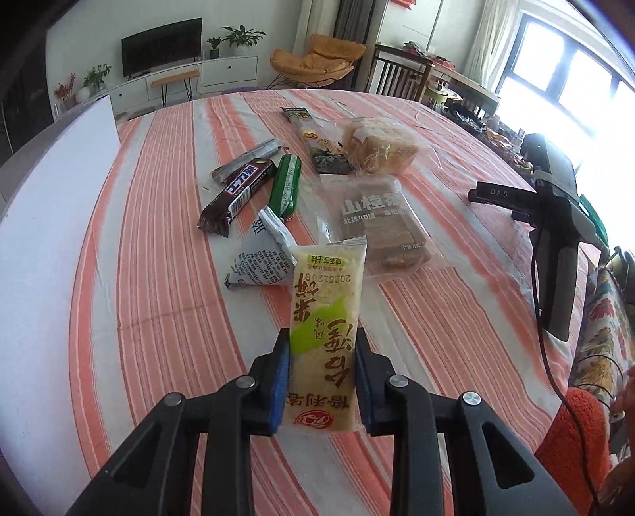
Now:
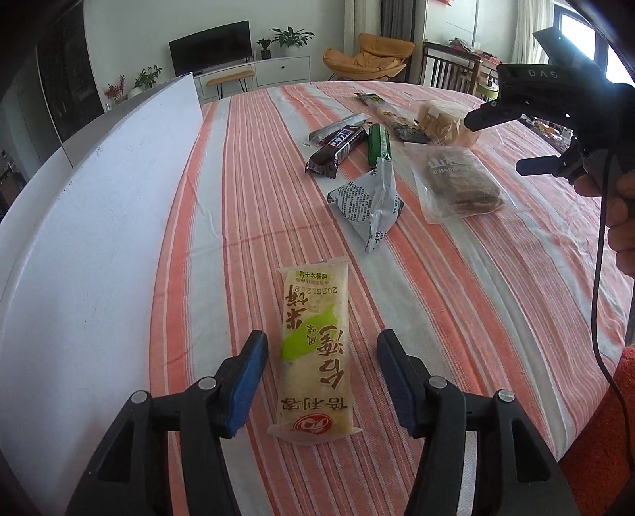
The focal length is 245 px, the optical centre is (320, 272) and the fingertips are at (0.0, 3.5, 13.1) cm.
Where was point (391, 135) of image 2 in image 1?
[306, 167]
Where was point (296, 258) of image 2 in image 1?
[181, 346]
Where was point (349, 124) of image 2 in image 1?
[258, 157]
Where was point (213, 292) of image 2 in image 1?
[114, 382]
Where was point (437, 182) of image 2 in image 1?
[347, 234]
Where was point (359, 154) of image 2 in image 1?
[264, 196]
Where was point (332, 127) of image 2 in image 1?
[238, 161]
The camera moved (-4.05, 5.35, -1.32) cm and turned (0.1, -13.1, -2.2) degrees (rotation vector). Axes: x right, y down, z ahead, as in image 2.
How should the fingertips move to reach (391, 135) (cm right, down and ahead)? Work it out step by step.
In image 1: (306, 167)
Lens distortion: too large to triangulate
Estimated depth ≈ 26.4 cm
Right of the camera ≈ 9.0 cm
Down from the camera ≈ -17.2 cm
Offset = (right, down, depth) - fingertips = (9.0, -17.2, 26.4) - (0.0, 3.5, 13.1) = (9.0, -20.7, 13.3) cm
Is that point where the fingertips would close? no
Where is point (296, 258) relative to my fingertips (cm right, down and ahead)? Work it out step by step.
In image 1: (181, 346)
Lens distortion: too large to triangulate
Estimated depth ≈ 15.6 cm
Right of the camera = (x - centre x) * depth / focal length = (296 - 320) * 15.6 / 245 = -1.5 cm
Down from the camera = (y - centre y) * depth / focal length = (258 - 272) * 15.6 / 245 = -0.9 cm
Offset = (right, down, depth) - fingertips = (-1.5, -0.9, 15.6) - (0.0, 3.5, 13.1) = (-1.5, -4.4, 2.5) cm
Is that point where the fingertips would close? no
